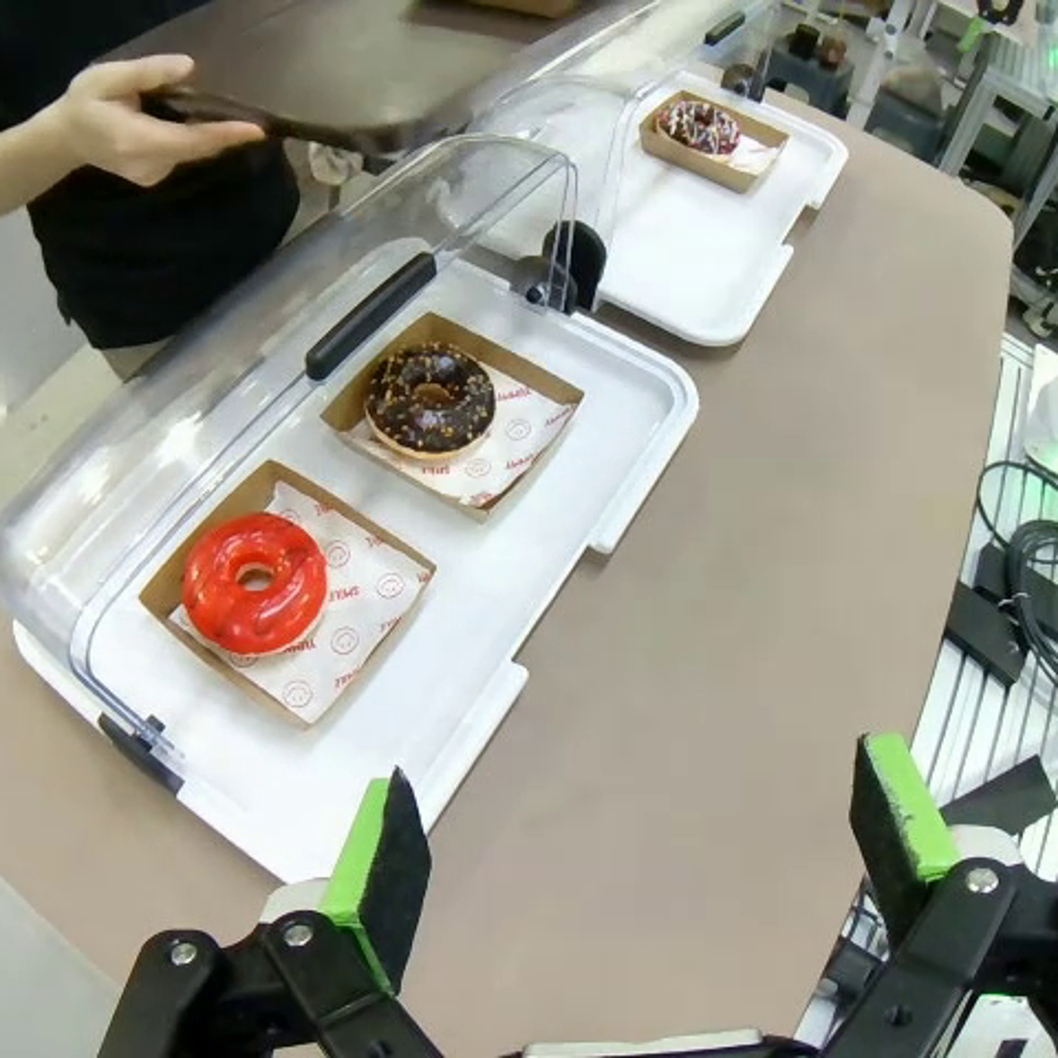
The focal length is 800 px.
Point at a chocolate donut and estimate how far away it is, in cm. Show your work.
Pixel: (428, 406)
Edge pixels: (373, 373), (485, 429)
Apparent size = sqrt((485 - 373)**2 + (429 - 373)**2) = 125 px
True size ~ 9.0 cm
Depth = focal length * true size / apparent size = 800 * 9.0 / 125 = 57.6 cm
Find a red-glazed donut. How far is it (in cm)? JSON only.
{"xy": [243, 618], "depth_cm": 44.1}
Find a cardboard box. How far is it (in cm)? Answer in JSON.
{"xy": [660, 144], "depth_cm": 77.3}
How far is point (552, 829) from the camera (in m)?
0.447
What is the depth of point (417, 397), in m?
0.544
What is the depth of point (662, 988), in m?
0.408
